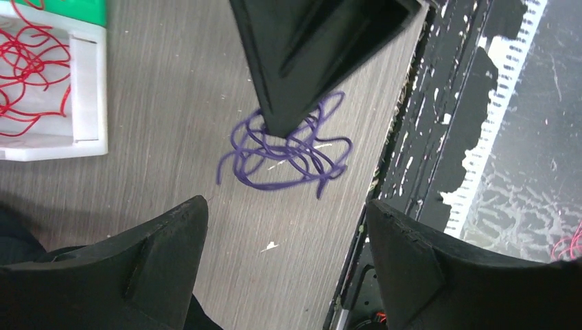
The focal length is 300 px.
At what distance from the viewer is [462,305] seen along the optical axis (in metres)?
0.066

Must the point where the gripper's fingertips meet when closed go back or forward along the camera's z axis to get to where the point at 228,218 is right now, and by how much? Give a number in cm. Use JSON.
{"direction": "forward", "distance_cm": 20.5}

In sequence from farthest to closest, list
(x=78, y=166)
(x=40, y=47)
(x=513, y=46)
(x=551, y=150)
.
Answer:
(x=551, y=150) > (x=513, y=46) > (x=78, y=166) > (x=40, y=47)

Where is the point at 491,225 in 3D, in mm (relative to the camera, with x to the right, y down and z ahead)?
(270, 78, 396)

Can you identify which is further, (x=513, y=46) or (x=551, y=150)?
(x=551, y=150)

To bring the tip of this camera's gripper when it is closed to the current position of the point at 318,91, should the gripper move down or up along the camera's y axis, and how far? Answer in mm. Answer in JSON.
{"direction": "up", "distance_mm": 51}

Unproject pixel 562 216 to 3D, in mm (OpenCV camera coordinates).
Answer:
(375, 68, 405)

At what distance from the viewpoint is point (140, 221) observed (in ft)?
1.122

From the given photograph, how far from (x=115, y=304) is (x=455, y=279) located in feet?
0.266

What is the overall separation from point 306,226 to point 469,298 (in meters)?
0.309

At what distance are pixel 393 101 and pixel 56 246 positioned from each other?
42.5 centimetres

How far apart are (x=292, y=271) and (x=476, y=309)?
0.336 metres

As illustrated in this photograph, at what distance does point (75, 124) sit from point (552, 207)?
22.80 inches

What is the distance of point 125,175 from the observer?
1.081 feet

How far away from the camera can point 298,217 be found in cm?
36.5

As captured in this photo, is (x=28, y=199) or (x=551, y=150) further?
(x=551, y=150)

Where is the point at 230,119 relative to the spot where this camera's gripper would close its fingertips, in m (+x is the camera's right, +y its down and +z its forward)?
(-0.064, -0.071, 0.181)

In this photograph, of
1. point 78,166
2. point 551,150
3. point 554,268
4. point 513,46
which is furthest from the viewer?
point 551,150

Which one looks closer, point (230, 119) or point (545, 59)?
point (230, 119)

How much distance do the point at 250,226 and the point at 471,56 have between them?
332mm

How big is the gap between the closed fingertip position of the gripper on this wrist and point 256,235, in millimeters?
227

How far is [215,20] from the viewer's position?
308 mm

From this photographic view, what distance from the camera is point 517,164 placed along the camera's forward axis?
0.381m

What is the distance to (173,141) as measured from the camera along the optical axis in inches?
12.91

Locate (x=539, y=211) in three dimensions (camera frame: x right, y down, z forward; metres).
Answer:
(0.339, 0.061, 0.400)

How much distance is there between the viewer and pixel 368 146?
35.6cm

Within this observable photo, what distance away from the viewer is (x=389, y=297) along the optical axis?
11.4 cm
